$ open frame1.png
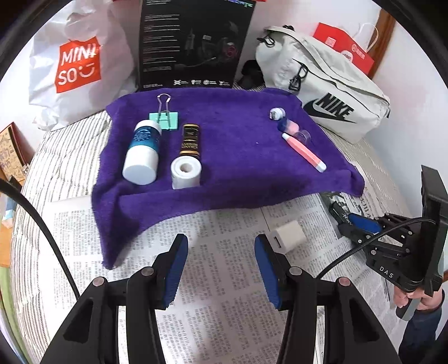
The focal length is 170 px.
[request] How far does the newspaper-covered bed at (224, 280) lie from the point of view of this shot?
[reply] Roughly 143 millimetres
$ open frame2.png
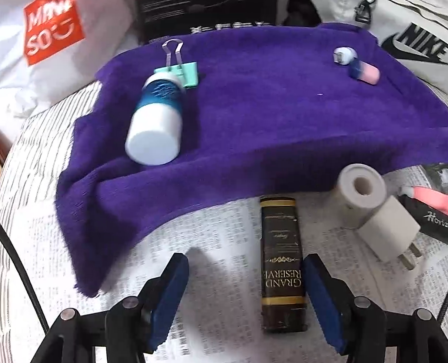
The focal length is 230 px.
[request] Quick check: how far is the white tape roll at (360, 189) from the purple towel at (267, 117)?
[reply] Roughly 96 millimetres
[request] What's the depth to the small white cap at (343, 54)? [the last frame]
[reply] Roughly 221 millimetres
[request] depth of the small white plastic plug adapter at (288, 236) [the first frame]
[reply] Roughly 151 millimetres
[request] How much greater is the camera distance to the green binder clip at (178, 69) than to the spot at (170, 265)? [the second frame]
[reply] Roughly 102 millimetres
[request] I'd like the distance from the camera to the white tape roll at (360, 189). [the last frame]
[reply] Roughly 111 millimetres
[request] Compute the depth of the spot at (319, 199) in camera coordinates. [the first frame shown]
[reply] Roughly 216 millimetres
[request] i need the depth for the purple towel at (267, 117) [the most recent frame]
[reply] Roughly 178 millimetres
